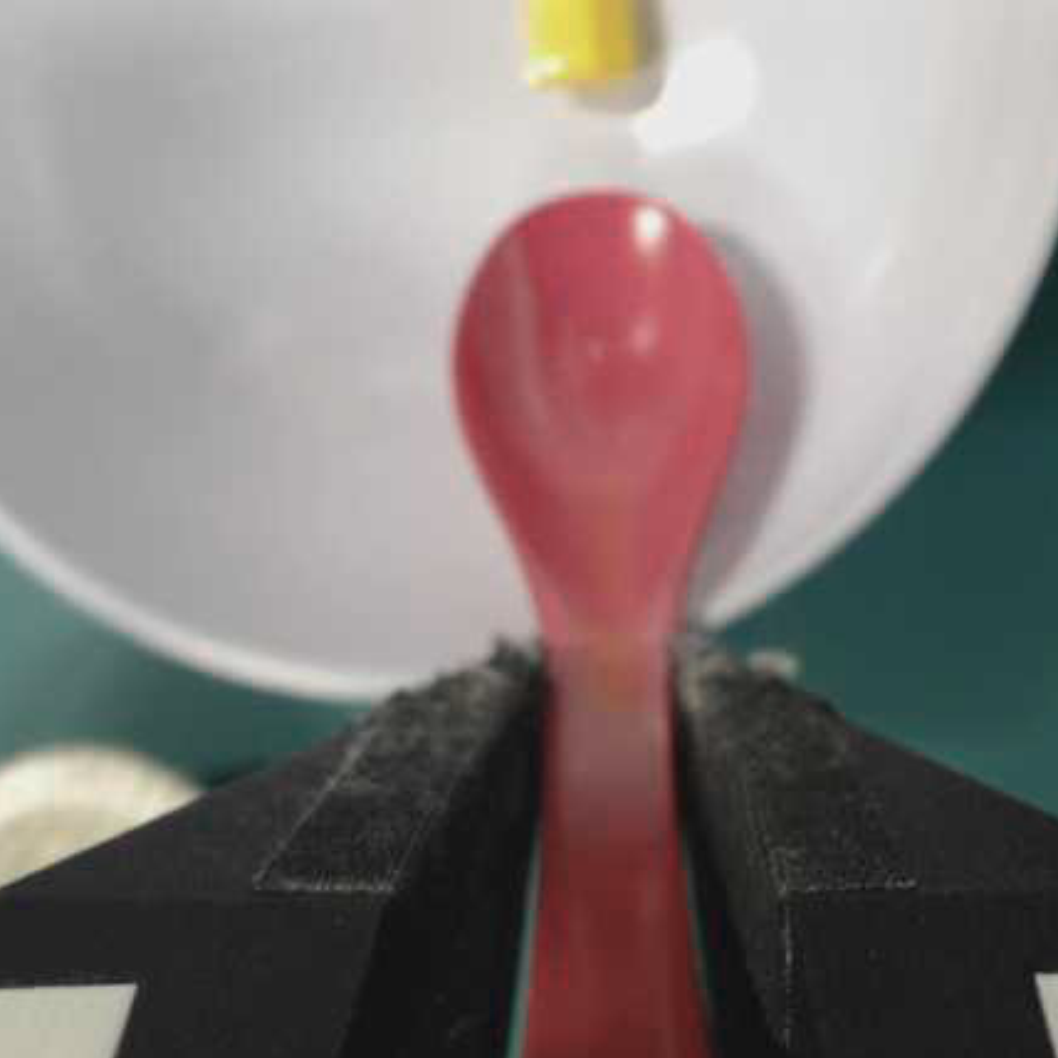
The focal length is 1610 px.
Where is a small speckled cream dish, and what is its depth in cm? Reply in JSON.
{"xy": [28, 829], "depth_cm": 25.2}
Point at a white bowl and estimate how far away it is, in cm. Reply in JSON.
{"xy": [176, 372], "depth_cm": 23.5}
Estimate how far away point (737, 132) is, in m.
0.240
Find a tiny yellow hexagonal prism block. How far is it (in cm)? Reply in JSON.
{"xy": [582, 38], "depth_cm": 23.8}
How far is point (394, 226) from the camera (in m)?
0.249
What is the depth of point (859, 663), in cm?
25.3
